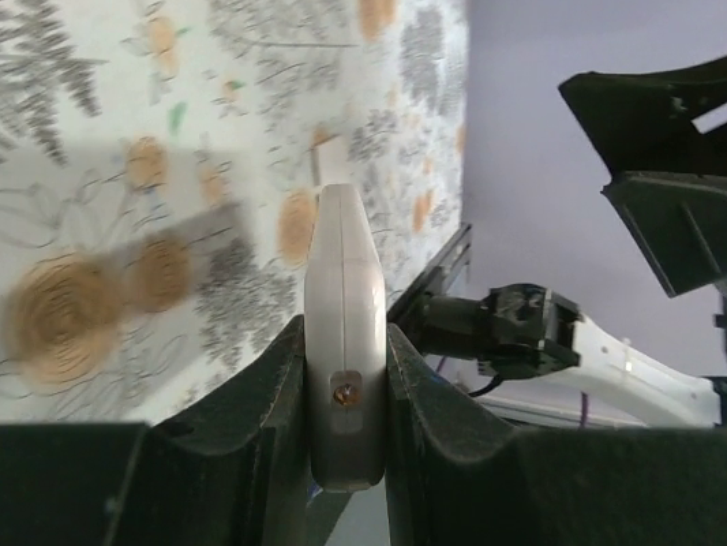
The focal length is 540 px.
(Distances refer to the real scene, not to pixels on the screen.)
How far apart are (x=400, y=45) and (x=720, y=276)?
28.6 cm

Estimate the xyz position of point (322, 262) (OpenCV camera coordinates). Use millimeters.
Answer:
(-9, -2, 111)

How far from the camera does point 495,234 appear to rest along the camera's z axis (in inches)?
31.26

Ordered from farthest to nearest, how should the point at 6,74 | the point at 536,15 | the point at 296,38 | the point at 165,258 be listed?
the point at 536,15, the point at 296,38, the point at 165,258, the point at 6,74

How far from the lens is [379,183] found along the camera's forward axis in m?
0.411

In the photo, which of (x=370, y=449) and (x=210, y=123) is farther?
(x=210, y=123)

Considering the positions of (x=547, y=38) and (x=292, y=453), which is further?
(x=547, y=38)

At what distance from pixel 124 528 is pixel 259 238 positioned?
0.220 metres

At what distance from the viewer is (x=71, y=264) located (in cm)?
15.3

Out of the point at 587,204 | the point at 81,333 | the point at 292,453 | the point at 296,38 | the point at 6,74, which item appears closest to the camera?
the point at 292,453

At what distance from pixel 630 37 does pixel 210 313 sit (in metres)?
0.664

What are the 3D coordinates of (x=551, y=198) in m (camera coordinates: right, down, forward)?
(0.263, -0.104, 0.751)

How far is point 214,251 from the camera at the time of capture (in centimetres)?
22.0

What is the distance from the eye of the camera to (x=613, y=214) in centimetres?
72.9

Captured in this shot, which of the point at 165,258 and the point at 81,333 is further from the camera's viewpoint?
the point at 165,258

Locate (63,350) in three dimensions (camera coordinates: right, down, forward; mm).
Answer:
(-88, 22, 153)

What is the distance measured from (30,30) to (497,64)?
680mm

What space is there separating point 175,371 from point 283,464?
127 millimetres

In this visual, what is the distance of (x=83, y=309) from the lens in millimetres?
160

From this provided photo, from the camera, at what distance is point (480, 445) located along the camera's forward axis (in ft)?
0.223

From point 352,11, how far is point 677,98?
191mm

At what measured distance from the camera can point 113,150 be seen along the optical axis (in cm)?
16.3

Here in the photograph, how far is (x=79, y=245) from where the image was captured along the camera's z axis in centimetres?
15.5
